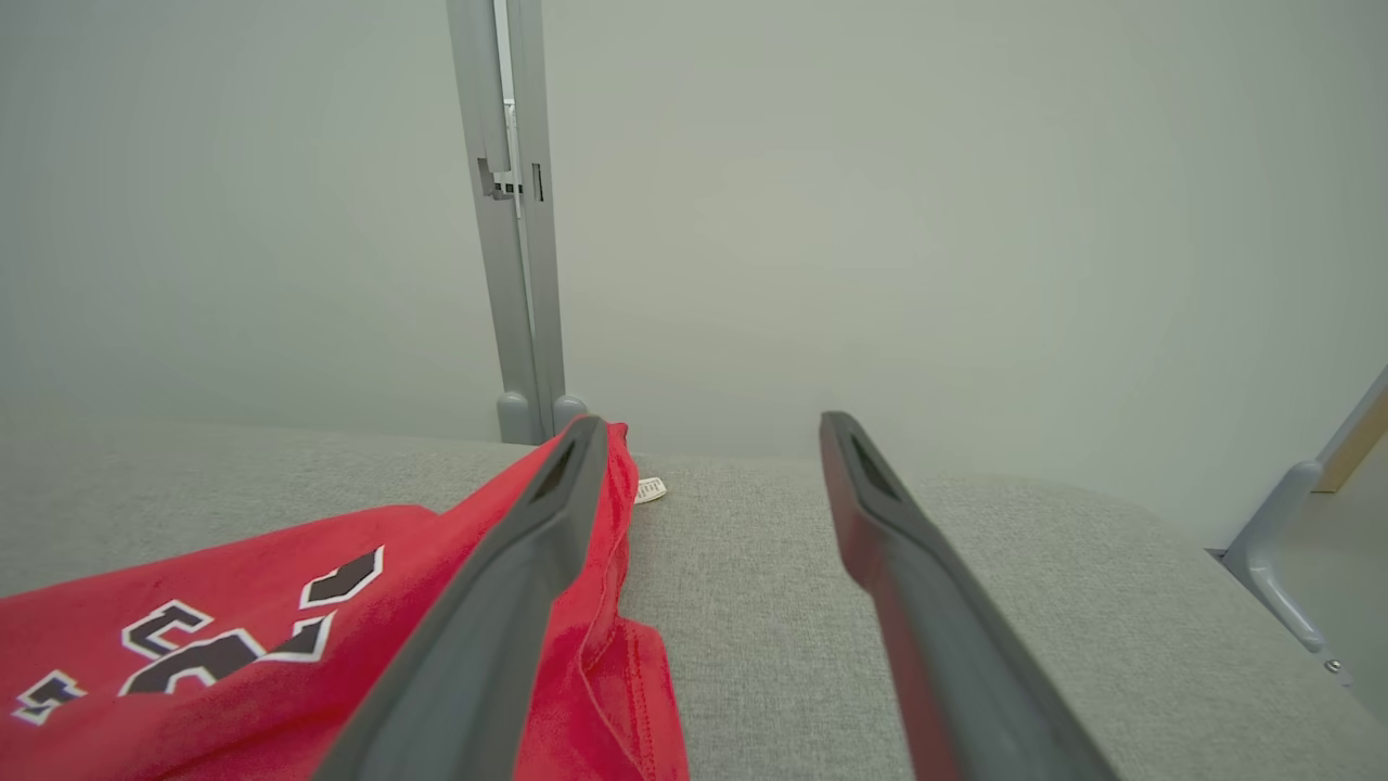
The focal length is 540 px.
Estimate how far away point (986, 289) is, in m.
0.550
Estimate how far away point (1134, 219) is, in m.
0.505
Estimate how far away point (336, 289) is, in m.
0.585
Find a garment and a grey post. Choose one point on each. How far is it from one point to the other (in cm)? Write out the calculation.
Garment: pixel (216, 606), depth ≈ 20.8 cm
Grey post: pixel (510, 216), depth ≈ 54.0 cm
Difference in the image plane ≈ 26.2 cm
Depth difference = 54.0 - 20.8 = 33.2 cm
Total distance = √(difference in the image plane² + depth difference²) = √(26.2² + 33.2²) = 42.3 cm
